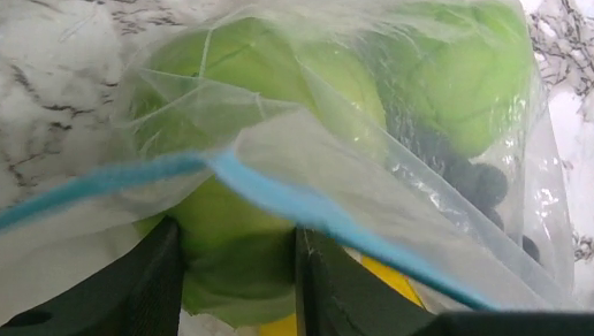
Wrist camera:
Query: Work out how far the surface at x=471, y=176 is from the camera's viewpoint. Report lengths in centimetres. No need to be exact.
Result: Approx. 20 cm.
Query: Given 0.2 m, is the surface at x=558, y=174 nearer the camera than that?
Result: No.
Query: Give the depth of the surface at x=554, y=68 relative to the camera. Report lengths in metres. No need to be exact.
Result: Approx. 0.32 m.
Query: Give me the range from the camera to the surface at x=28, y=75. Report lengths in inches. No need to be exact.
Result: Approx. 7 in.
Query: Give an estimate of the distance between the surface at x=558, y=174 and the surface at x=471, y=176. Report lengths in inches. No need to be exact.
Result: Approx. 7 in.
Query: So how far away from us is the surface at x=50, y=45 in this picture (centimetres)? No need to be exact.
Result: Approx. 17 cm.
